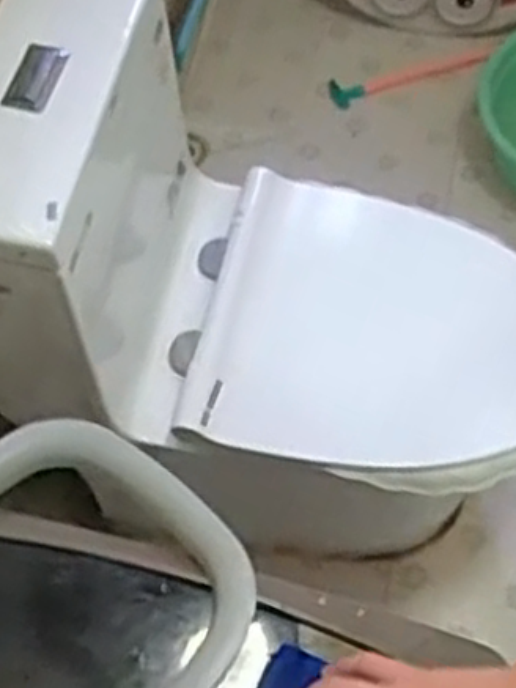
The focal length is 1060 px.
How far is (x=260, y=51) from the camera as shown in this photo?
6.549ft

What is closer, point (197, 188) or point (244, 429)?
point (244, 429)

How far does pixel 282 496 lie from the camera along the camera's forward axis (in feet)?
5.02

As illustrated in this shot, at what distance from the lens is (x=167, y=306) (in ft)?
4.35

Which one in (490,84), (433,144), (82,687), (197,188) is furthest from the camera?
(433,144)

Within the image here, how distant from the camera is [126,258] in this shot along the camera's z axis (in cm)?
131.0

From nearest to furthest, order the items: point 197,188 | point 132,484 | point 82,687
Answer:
point 82,687, point 132,484, point 197,188

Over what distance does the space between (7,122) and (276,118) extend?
102.5cm

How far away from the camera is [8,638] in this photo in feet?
2.26

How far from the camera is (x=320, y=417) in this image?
1226 mm

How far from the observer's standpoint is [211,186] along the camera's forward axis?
1.40 meters

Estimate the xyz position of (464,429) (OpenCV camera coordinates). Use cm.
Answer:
(23.2, 9.5, 121.1)

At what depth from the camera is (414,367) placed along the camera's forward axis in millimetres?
1248

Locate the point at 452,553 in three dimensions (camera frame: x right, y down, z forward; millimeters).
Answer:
(277, 298, 1543)

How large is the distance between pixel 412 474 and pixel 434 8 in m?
1.15

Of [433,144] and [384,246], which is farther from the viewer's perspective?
[433,144]

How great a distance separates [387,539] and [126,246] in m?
0.58

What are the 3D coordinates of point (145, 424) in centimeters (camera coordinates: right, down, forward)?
(-13.4, 9.5, 126.3)

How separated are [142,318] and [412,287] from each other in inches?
13.02

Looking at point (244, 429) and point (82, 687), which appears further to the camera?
point (244, 429)

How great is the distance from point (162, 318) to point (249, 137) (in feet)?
2.45

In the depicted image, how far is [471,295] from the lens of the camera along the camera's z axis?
1.28m

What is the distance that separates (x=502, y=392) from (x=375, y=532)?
15.72 inches
